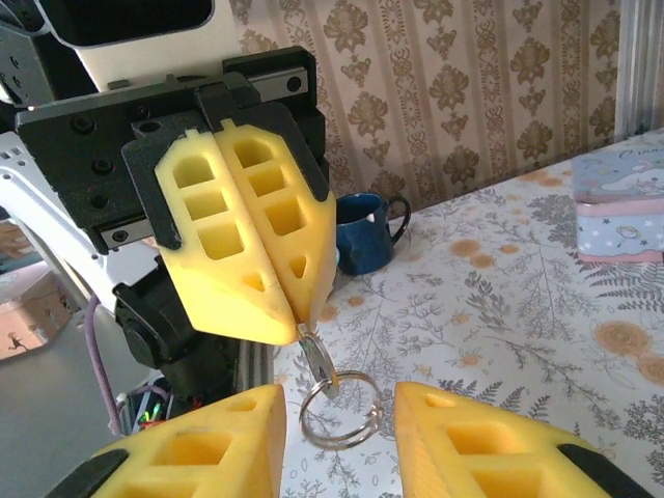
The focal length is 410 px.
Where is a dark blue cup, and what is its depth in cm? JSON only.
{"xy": [365, 231], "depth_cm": 51.4}
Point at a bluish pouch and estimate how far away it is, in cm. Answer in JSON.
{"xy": [621, 202], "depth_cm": 39.4}
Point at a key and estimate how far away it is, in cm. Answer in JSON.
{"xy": [319, 351], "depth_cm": 10.7}
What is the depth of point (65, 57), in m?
0.203
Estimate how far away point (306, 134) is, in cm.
16.6
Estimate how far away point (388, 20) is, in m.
0.609
